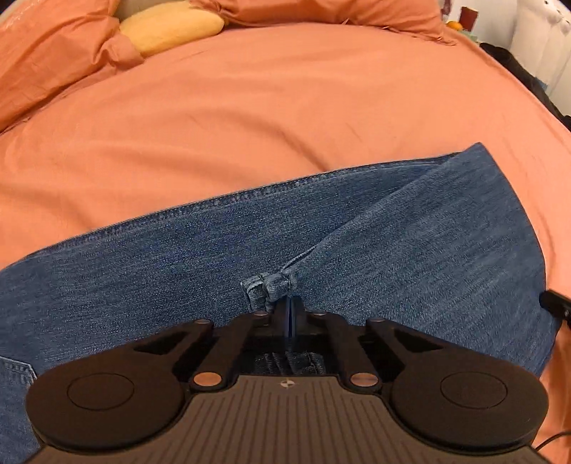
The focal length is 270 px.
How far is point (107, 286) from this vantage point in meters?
0.139

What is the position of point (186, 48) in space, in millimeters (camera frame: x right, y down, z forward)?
(-171, -321, 337)

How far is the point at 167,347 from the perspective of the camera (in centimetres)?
7.7

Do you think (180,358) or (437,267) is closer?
(180,358)

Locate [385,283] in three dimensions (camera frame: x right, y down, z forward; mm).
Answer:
(57, 26, 145)

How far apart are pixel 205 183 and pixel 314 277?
11.3 centimetres

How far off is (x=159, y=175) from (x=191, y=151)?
34 millimetres

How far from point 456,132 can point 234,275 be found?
29.4cm

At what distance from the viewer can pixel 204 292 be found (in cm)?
14.1

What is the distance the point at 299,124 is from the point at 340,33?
334mm

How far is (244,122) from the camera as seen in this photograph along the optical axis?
228mm

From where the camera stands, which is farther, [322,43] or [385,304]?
[322,43]

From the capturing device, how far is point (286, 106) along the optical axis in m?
0.243

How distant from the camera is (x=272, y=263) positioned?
0.147 meters

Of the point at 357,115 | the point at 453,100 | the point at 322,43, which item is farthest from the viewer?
the point at 322,43

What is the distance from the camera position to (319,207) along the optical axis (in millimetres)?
162

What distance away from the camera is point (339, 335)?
87 millimetres

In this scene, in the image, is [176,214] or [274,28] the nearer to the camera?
[176,214]

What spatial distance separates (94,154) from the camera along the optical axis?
212mm

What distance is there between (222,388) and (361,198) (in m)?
0.139

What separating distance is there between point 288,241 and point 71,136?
0.315 m

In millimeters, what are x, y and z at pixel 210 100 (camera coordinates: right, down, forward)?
(-84, -149, 248)

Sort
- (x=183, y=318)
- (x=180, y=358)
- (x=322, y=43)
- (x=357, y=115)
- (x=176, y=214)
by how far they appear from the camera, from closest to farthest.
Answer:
(x=180, y=358)
(x=183, y=318)
(x=176, y=214)
(x=357, y=115)
(x=322, y=43)
